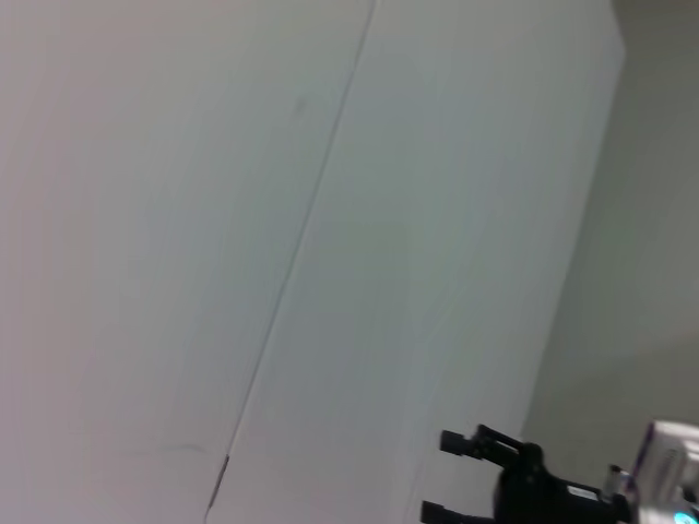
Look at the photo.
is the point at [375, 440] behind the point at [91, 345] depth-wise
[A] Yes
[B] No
[A]
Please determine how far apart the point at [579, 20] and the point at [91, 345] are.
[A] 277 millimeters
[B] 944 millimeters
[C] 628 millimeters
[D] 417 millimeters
[B]
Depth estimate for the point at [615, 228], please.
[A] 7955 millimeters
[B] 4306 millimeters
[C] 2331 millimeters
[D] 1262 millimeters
[D]
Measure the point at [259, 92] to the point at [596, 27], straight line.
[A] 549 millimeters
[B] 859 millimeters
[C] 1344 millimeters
[B]
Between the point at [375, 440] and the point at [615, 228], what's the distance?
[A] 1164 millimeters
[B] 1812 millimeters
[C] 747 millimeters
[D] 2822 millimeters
[C]
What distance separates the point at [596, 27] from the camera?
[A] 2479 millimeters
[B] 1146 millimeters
[B]
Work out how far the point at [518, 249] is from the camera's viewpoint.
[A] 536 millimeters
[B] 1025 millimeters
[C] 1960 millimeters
[B]
